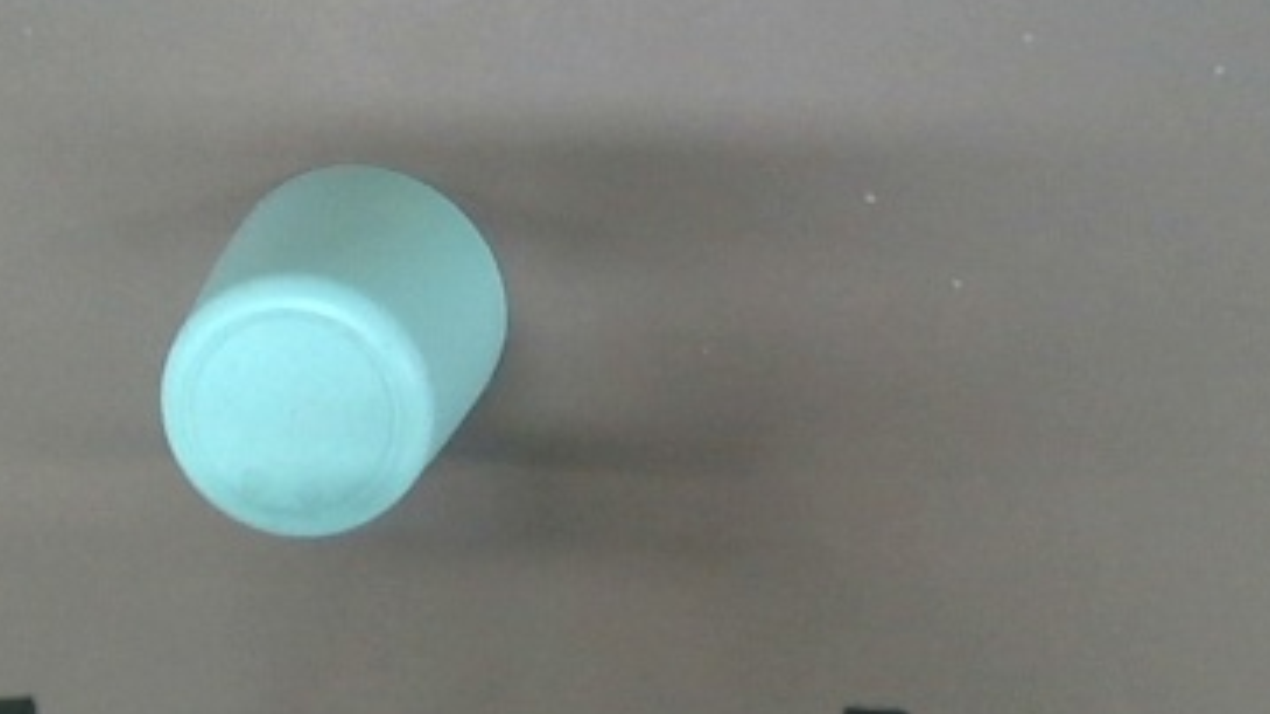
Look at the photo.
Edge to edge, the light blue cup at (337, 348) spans 6.0 cm.
